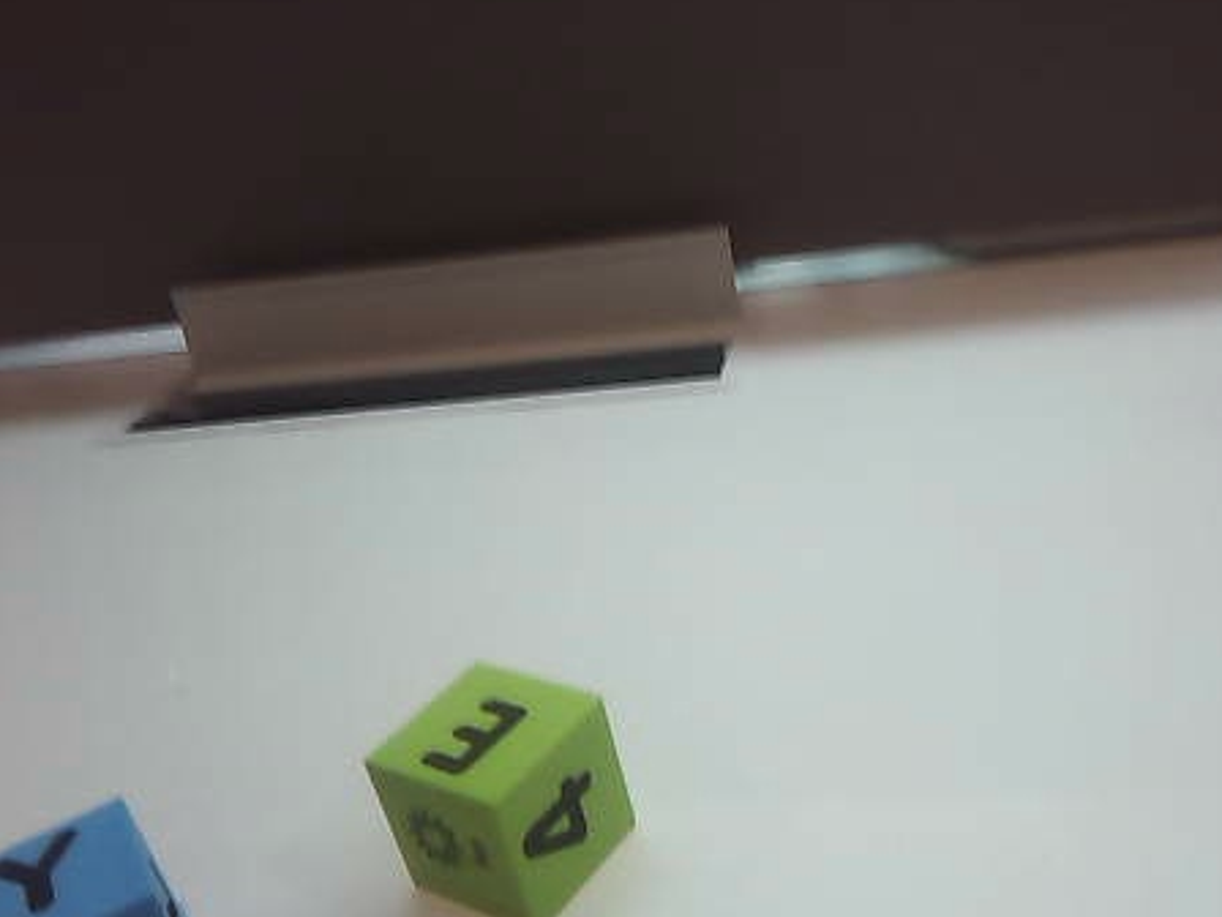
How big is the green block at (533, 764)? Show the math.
Real size: about 8.1 cm
Edge pixels: (415, 882), (599, 699)
Size in the image = sqrt((599 - 415)^2 + (882 - 699)^2) = 260 px
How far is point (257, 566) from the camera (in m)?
0.583
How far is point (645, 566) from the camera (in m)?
0.528
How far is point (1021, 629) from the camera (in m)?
0.448
